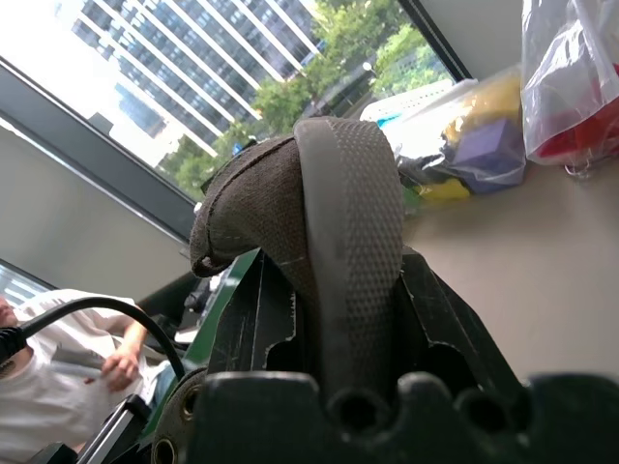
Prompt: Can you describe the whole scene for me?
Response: A dark gripper holds a brown fabric shoe with a pale textured sole in front of a window, through which trees and a tall building can be seen. Clear plastic bags with colourful contents sit on a pale surface to the right. A person in a white top is partly visible at the lower left, near a black cable.

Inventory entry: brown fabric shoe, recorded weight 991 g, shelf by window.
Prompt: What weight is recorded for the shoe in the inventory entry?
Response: 991 g

Prompt: From the camera, how far is pixel (x=361, y=299)? Use meters. A rough figure will do. Just the number.
Response: 0.07

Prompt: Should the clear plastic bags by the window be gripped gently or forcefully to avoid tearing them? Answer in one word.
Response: Gently

Prompt: Can you tell me which is farther away, pixel (x=386, y=167) or pixel (x=550, y=363)?
Response: pixel (x=550, y=363)

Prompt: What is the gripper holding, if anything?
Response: A brown fabric shoe

Prompt: the depth at the shoe at pixel (x=290, y=193)? Use meters. A rough figure will do. Just the number.
Response: 0.07

